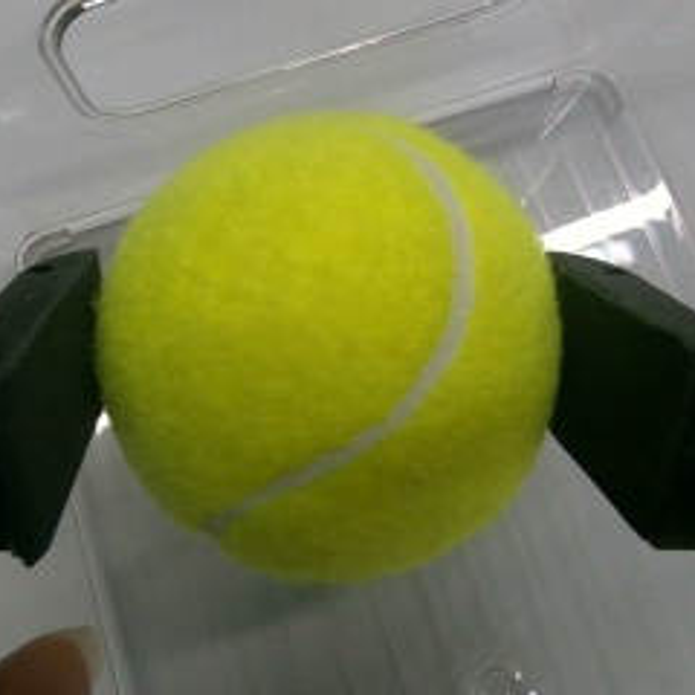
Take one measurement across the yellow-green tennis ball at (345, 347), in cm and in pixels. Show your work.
True size ≈ 6.7 cm
Endpoints: (99, 347), (557, 347)
Size in the image = 557 − 99 = 458 px
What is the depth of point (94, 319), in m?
0.101
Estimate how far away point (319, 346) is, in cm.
7.8
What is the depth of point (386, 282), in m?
0.079
